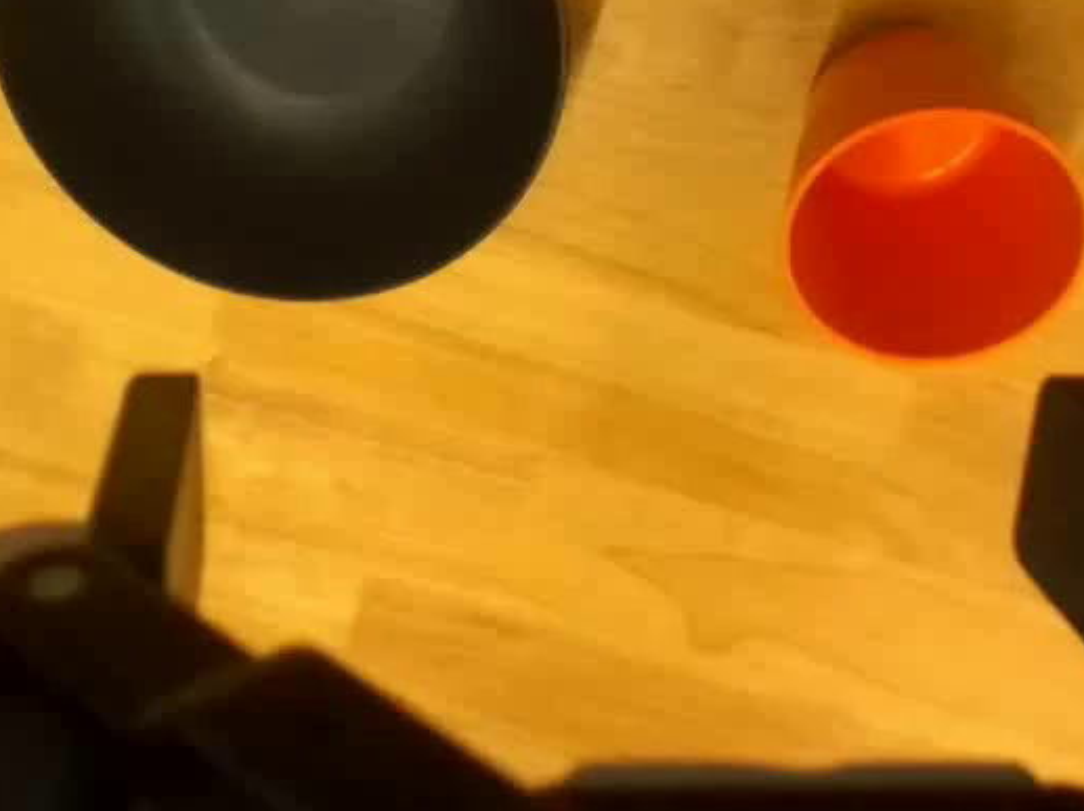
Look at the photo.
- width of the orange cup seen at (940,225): 8.9 cm
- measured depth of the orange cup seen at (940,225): 45.7 cm
